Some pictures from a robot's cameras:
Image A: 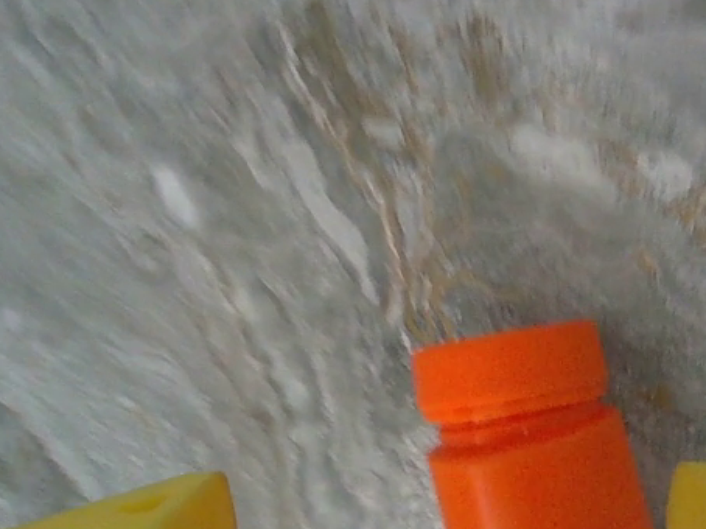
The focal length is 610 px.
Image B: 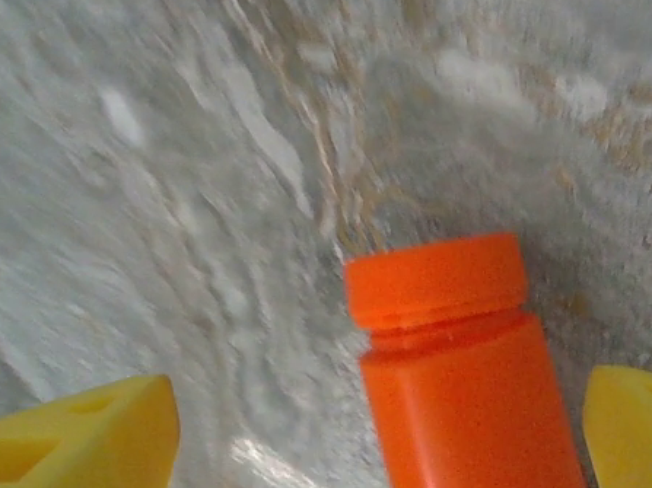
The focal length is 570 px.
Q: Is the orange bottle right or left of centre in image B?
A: right
